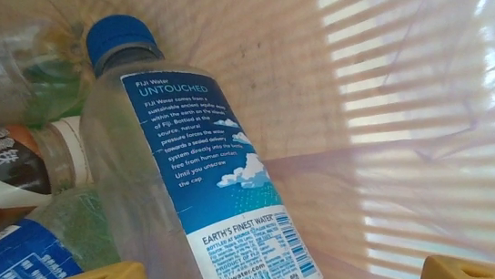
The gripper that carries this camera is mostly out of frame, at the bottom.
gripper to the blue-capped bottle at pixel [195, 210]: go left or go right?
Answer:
left
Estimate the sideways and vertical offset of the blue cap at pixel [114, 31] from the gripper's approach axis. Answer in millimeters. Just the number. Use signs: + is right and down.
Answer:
(-74, -48)
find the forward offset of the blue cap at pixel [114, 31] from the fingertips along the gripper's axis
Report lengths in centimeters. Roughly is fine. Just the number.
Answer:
9
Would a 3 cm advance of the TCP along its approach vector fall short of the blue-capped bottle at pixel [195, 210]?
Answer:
Nope
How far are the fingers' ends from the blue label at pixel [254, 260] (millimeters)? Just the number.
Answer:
12
